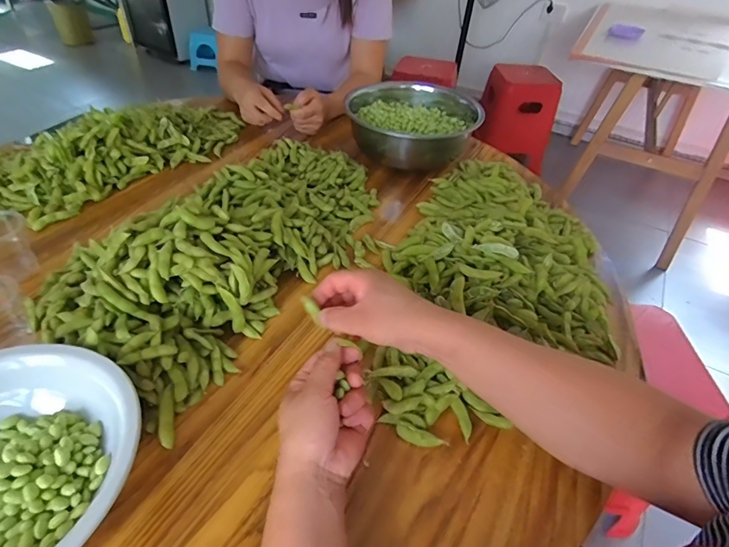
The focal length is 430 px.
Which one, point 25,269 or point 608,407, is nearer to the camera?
point 608,407

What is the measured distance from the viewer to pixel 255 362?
481 mm

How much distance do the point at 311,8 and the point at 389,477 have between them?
0.985m

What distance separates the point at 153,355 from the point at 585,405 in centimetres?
40.4

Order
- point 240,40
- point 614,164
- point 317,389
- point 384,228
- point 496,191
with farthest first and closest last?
point 614,164 → point 240,40 → point 384,228 → point 496,191 → point 317,389

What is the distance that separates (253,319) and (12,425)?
240 mm

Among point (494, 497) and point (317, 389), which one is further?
point (494, 497)

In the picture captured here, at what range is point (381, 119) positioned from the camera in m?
0.830

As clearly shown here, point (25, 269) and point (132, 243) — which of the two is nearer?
point (132, 243)

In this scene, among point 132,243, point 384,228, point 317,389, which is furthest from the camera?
point 384,228

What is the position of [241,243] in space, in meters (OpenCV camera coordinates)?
(-0.146, -0.036, 0.503)

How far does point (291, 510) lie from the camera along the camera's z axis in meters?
0.308

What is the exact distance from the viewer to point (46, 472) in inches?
13.66

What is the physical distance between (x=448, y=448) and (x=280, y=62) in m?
1.005

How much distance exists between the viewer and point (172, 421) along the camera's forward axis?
0.409 metres

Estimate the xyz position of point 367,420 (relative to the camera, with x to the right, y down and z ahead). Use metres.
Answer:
(0.003, 0.130, 0.377)

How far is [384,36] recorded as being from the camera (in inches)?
40.59

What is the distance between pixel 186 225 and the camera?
486 mm

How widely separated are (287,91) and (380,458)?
102.7 cm

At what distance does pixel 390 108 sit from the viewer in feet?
2.835

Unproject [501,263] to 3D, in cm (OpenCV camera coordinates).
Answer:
(17.7, -1.3, 55.0)

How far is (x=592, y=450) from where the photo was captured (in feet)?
1.185

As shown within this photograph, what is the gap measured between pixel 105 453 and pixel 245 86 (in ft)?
2.328
